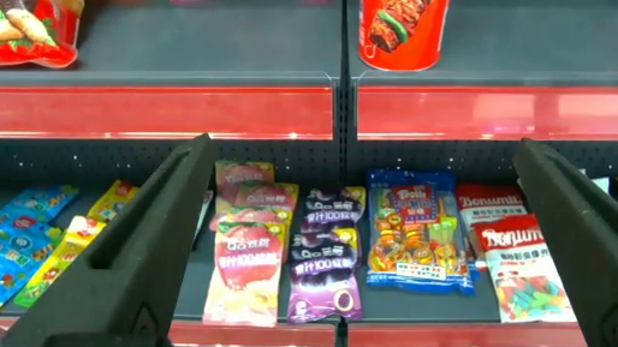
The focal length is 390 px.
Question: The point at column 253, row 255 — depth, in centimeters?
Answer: Approx. 62.9 cm

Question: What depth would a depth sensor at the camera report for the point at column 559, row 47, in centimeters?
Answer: Approx. 30.6 cm

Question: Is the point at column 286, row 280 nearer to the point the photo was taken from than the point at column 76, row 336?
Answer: No

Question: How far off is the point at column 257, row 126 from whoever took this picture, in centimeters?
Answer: Approx. 29.6 cm

